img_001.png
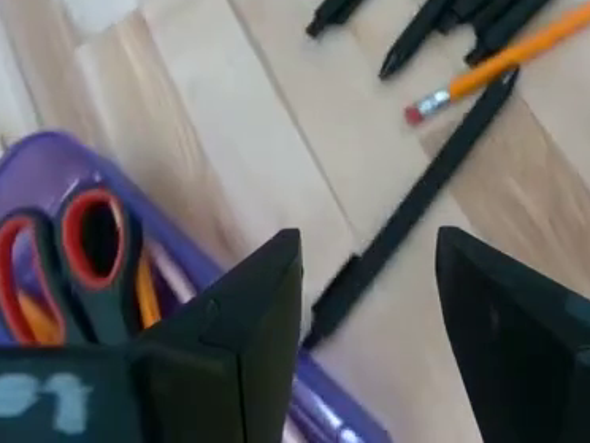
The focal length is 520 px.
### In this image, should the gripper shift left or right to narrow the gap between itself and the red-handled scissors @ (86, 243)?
left

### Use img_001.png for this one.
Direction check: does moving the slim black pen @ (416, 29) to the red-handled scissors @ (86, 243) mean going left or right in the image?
left

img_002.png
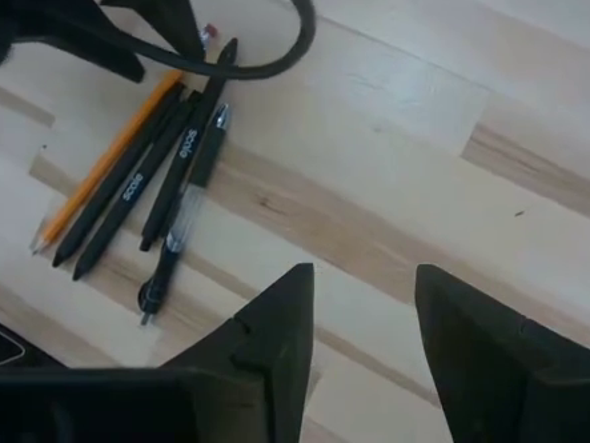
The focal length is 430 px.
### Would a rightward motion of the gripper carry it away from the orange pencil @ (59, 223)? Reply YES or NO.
YES

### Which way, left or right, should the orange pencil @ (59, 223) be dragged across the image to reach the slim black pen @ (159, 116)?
right

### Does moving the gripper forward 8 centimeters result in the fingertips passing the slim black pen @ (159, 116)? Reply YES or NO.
NO

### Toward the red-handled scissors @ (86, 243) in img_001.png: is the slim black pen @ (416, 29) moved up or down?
down

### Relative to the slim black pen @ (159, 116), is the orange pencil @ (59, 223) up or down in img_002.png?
down

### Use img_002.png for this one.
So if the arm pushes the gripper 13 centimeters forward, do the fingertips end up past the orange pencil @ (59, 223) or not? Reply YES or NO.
NO

